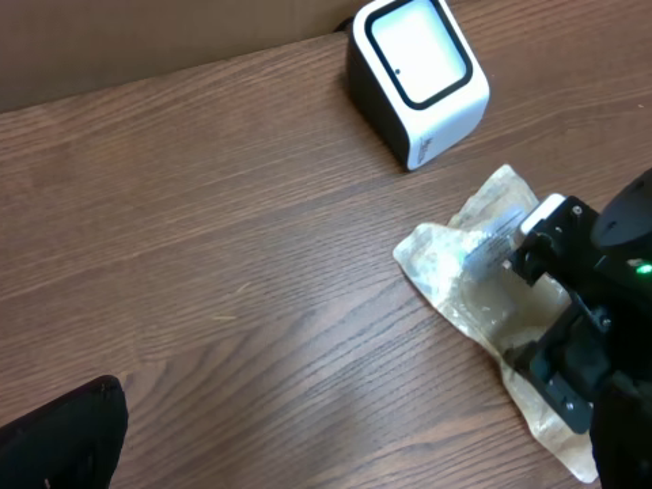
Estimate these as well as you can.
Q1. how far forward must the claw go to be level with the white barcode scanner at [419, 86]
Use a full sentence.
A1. Ignoring sideways offset, the white barcode scanner at [419, 86] is ahead of the fingertips along the approach axis by 30.2 cm.

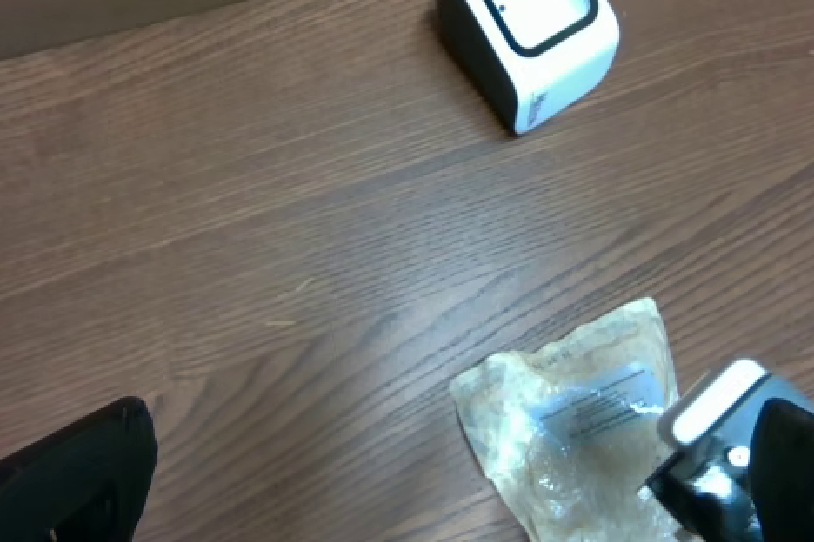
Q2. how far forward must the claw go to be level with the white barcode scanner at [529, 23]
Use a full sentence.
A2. Ignoring sideways offset, the white barcode scanner at [529, 23] is ahead of the fingertips along the approach axis by 30.3 cm.

